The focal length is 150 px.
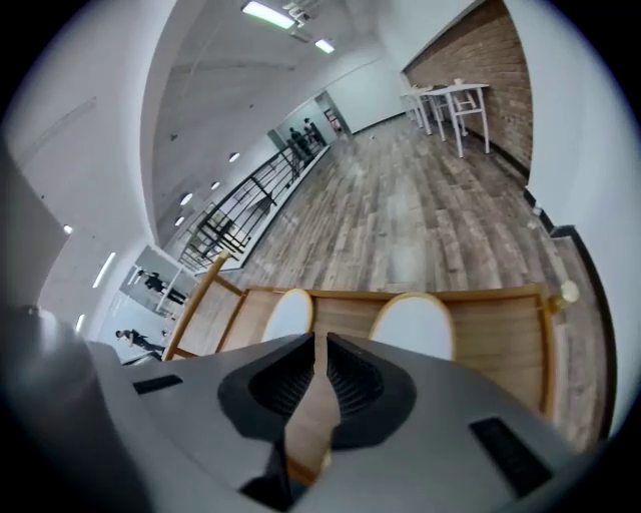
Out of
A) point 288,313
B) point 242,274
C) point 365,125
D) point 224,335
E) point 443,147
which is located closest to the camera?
point 288,313

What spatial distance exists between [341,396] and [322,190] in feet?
9.237

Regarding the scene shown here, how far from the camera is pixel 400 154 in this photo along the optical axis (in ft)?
6.076

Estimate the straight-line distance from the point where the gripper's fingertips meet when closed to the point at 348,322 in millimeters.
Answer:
138

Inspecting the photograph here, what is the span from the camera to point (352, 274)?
112.9 centimetres

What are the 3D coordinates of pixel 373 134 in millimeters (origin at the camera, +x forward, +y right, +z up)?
(3368, 1485, 3518)

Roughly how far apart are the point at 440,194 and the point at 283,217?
245.1 cm

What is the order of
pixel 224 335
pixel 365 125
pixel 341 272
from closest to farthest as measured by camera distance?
1. pixel 224 335
2. pixel 341 272
3. pixel 365 125

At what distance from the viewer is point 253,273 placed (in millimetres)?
2090

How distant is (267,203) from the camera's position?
329.4 cm

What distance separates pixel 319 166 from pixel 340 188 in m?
2.305

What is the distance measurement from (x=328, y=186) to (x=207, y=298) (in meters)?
3.259

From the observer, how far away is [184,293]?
12.977ft

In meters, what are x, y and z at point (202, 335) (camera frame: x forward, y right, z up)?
(1.946, -1.881, -1.190)

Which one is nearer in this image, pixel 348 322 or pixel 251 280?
pixel 348 322

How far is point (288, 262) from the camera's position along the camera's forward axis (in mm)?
1731

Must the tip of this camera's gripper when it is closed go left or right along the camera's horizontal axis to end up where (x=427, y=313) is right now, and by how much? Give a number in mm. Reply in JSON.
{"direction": "right", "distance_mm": 137}

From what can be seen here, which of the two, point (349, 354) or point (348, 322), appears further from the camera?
point (348, 322)

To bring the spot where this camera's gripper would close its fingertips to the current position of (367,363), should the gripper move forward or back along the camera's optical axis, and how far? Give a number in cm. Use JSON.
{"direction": "back", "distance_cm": 3.8}

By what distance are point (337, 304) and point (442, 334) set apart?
163 millimetres

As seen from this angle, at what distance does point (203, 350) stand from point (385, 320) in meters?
2.583

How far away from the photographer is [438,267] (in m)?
0.777

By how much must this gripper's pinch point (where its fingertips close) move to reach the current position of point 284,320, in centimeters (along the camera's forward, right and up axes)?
(17.9, -6.1, -6.3)

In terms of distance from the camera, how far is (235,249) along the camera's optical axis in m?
2.611

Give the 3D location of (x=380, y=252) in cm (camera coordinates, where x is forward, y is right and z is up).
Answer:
(109.4, 45.4, 6.2)

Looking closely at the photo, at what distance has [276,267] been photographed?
1.816m

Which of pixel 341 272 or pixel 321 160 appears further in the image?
pixel 321 160
